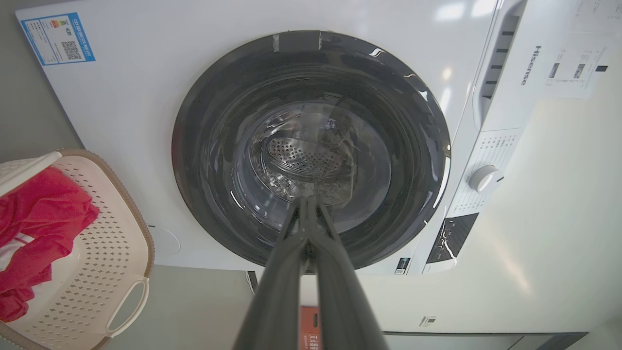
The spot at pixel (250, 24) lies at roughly 12.8 inches from the camera.
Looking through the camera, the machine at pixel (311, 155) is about 19.0 inches away.
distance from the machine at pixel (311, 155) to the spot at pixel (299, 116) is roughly 3.7 inches
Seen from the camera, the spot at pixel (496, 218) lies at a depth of 22.3 inches.
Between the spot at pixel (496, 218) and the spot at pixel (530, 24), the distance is 17.3 inches.
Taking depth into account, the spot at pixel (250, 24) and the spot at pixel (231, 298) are 48.0 inches apart.
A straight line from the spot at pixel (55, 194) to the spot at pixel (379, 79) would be 20.8 inches long.
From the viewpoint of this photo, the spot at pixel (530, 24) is 12.5 inches away.
